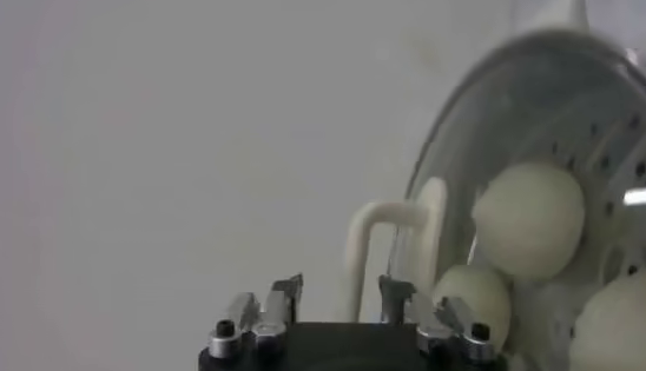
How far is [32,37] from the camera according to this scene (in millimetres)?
581

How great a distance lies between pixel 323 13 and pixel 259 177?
0.284 m

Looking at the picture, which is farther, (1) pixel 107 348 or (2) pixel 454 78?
(2) pixel 454 78

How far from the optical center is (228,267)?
55.2cm

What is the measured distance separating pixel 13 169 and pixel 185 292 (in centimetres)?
30.1

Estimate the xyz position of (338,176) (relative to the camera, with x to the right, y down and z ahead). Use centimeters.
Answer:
(2.4, -1.4, 58.8)

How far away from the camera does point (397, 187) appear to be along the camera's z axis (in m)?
0.594

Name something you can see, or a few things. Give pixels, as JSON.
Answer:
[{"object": "steamed baozi", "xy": [529, 222]}]

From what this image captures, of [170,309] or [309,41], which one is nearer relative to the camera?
[170,309]

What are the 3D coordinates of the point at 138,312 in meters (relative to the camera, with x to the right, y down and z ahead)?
(-0.253, 0.175, 0.530)

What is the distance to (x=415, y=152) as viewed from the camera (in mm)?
602

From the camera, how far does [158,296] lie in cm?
53.6

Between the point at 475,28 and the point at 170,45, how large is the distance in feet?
1.618

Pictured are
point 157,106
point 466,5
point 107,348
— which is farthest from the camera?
point 466,5

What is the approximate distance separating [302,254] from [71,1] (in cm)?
52.3

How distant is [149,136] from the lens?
22.52 inches

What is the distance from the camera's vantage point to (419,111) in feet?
2.008

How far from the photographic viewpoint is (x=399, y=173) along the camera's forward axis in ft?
1.949
